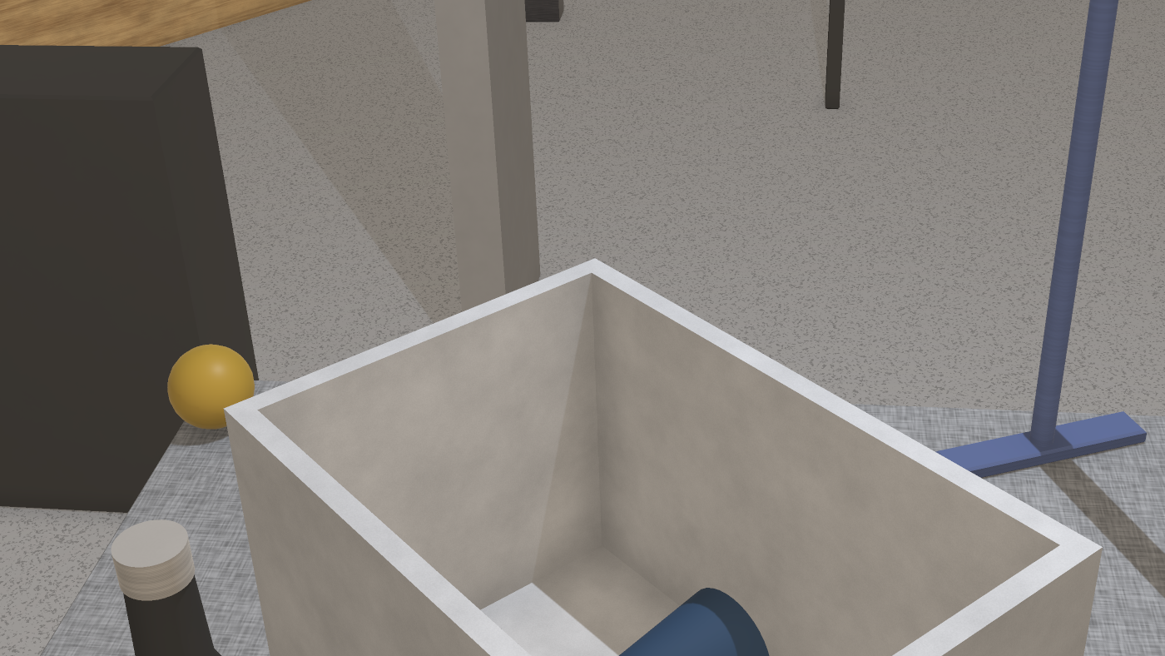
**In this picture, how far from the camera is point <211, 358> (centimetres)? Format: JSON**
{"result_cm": 118.5}

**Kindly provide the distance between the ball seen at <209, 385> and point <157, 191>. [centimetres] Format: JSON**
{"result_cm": 87.0}

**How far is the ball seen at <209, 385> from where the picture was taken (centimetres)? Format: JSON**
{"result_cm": 117.5}

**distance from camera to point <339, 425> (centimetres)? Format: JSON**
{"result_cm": 87.9}

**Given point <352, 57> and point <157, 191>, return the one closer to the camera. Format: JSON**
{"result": "point <157, 191>"}

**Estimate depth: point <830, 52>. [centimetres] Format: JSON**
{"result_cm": 339.8}

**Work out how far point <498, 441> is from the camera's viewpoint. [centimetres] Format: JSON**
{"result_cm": 96.5}

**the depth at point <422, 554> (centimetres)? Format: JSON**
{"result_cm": 96.2}

